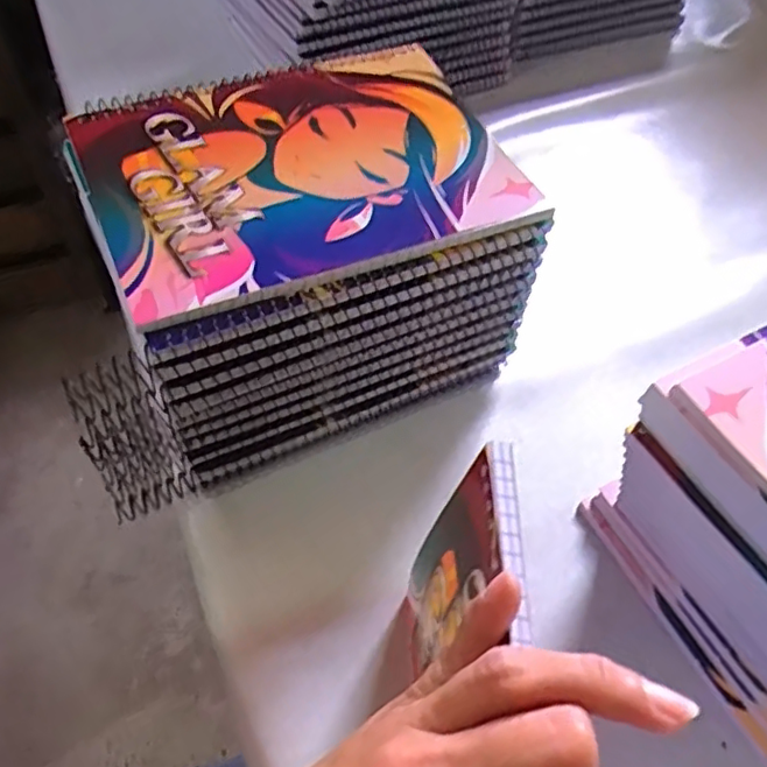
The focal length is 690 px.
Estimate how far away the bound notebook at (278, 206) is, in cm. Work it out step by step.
Edge pixels: (93, 234), (481, 123)
True span ≈ 19.5 cm
Apparent span = √((481 - 93)² + (234 - 123)²) = 404 px
Distance from the camera = focal length · true span / apparent span = 690 · 19.5 / 404 = 33.3 cm
